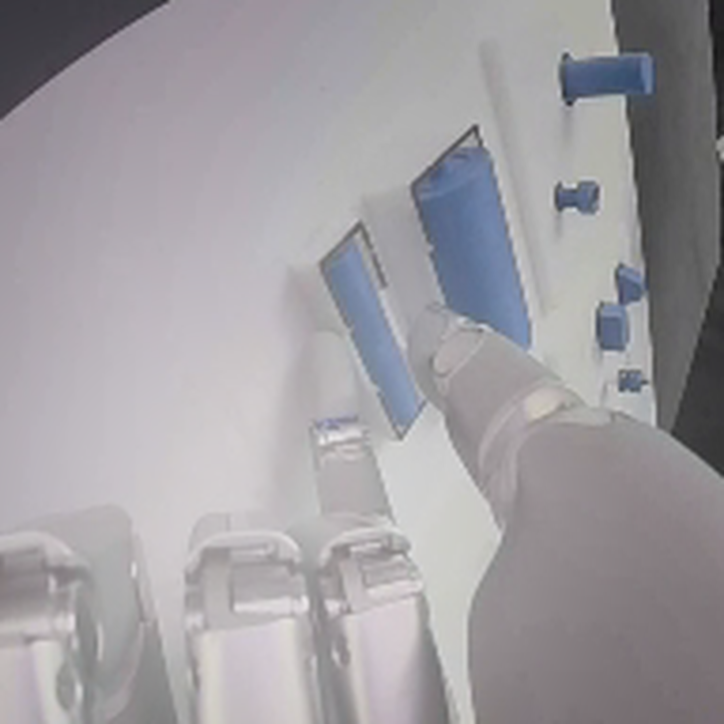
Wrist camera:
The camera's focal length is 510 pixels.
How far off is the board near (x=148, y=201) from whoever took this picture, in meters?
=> ~0.117m
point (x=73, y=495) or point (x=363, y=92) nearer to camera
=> point (x=73, y=495)
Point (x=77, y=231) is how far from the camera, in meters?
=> ~0.107m
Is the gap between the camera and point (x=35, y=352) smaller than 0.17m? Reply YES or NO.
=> YES
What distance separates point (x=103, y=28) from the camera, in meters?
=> ~0.106m
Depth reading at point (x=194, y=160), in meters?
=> ~0.124m
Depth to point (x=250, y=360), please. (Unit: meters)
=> ~0.139m
